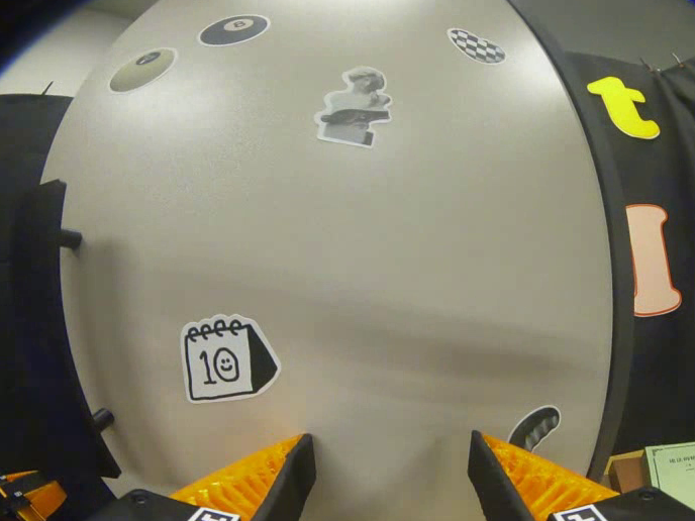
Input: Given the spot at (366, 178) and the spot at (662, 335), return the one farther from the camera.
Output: The spot at (662, 335).
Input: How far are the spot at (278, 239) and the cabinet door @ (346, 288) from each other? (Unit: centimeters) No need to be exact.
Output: 4cm.
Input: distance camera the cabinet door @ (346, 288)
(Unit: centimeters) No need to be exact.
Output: 15cm.
